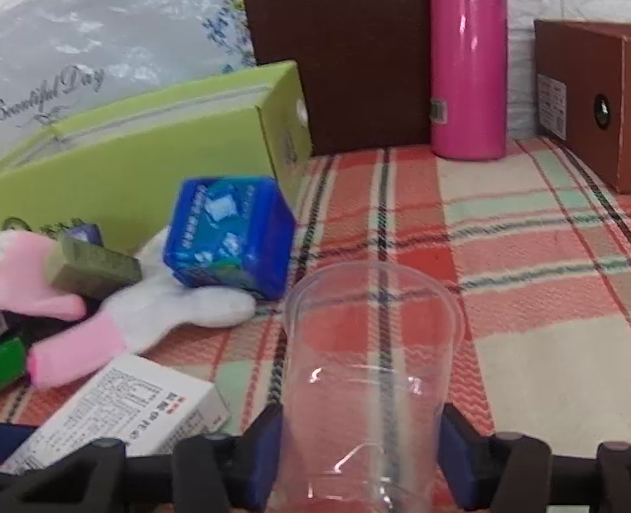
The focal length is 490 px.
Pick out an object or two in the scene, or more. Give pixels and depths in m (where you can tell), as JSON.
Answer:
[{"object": "pink bottle", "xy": [468, 47], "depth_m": 0.359}, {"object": "clear plastic cup", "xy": [371, 382]}]

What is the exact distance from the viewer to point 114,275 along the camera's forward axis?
28.6 cm

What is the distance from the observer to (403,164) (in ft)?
1.325

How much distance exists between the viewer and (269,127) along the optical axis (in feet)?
1.072

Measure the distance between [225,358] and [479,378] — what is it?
0.413 feet

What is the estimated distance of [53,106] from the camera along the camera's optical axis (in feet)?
1.578

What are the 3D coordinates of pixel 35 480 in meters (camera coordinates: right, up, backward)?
(-0.050, -0.037, -0.070)

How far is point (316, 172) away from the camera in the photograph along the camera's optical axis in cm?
42.8

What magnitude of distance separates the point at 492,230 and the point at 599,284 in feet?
0.265

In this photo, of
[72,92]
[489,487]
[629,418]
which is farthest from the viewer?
[72,92]

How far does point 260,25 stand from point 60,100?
0.234 metres

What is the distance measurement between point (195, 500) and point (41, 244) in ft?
0.883

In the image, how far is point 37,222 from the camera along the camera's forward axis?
1.195 ft

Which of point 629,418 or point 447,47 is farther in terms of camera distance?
point 447,47

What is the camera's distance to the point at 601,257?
0.255m

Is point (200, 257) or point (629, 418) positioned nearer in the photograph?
point (629, 418)

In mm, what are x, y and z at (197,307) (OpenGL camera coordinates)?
(-63, -26, -259)

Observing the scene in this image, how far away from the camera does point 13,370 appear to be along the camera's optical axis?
9.50 inches
